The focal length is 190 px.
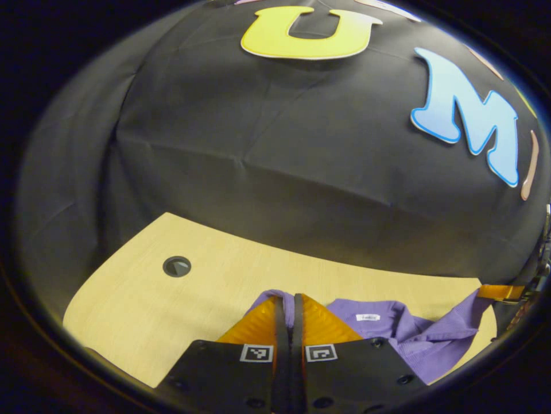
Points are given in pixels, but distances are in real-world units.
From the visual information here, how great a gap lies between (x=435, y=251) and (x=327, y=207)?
0.342m

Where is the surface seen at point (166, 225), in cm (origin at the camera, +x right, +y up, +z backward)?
(-26.6, -4.9, -38.7)

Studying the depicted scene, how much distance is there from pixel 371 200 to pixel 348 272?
0.189 metres

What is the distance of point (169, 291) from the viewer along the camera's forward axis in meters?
0.237

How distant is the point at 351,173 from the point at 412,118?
0.195m

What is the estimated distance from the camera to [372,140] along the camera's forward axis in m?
0.292

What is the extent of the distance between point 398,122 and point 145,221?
2.765ft

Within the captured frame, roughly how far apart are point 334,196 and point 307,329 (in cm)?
30.3

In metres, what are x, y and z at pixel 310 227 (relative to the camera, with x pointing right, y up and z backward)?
(0.076, -0.052, -0.390)

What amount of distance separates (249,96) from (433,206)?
478 mm

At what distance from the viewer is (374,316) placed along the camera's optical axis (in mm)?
250

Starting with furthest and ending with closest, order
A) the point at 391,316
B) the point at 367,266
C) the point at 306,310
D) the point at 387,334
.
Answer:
the point at 367,266, the point at 391,316, the point at 387,334, the point at 306,310

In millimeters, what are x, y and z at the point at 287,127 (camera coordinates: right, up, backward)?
(21, 174, -325)

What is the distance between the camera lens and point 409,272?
38.7cm

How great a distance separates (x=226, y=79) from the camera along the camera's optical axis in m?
0.315

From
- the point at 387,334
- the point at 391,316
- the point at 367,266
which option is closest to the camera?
the point at 387,334

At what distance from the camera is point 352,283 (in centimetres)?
33.6

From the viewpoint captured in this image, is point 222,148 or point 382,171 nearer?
point 382,171

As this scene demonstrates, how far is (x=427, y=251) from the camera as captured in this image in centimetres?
34.0

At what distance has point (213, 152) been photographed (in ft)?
1.253

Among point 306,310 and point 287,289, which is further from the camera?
point 287,289

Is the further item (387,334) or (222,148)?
(222,148)

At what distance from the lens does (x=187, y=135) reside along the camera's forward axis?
387mm
